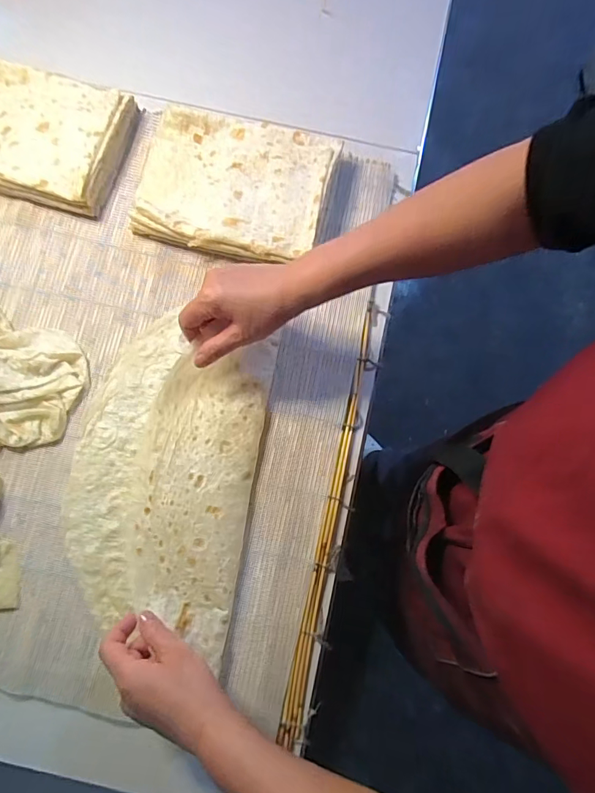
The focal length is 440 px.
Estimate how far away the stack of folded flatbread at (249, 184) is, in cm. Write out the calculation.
Endpoints: (142, 166), (321, 209)
Physical span: about 22.3 cm
Span in pixels = sqrt((321 - 142)^2 + (209 - 166)^2) = 184 px
Distance = focal length * physical span / span in pixels = 440 * 22.3 / 184 = 53.3 cm
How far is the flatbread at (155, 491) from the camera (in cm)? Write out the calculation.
Endpoints: (169, 311), (113, 625)
Physical span: about 34.9 cm
Span in pixels = sqrt((169 - 113)^2 + (625 - 311)^2) = 319 px
Distance = focal length * physical span / span in pixels = 440 * 34.9 / 319 = 48.1 cm
